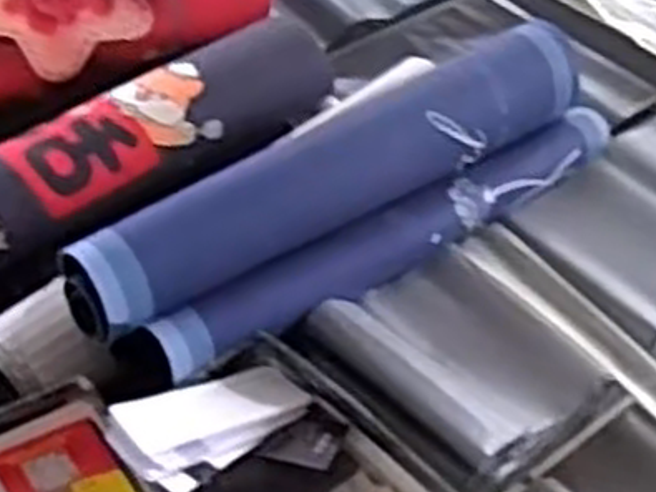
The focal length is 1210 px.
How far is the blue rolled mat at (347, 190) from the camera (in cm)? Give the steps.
Opposite edges: (73, 307), (569, 56)
Actual size: about 35.9 cm
Size in pixels = sqrt((569 - 73)^2 + (307 - 56)^2) = 556 px
Depth = focal length * actual size / size in pixels = 1210 * 35.9 / 556 = 78.1 cm
